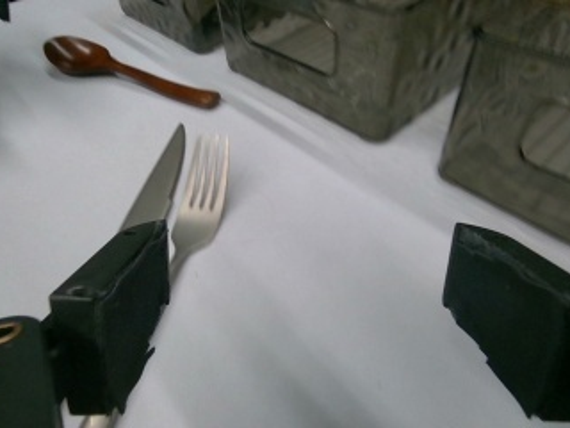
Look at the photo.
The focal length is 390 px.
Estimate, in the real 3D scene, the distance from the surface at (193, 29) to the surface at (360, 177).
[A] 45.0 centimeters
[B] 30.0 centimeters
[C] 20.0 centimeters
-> [C] 20.0 centimeters
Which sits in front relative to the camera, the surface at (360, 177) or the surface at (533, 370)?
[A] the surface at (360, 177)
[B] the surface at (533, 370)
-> [B] the surface at (533, 370)
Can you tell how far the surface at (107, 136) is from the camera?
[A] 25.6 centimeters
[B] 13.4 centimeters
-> [A] 25.6 centimeters
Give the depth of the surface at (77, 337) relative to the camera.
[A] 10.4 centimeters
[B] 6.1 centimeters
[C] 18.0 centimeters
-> [B] 6.1 centimeters
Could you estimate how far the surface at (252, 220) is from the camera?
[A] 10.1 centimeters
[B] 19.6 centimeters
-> [B] 19.6 centimeters
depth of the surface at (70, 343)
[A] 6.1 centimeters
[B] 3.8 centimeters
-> [A] 6.1 centimeters
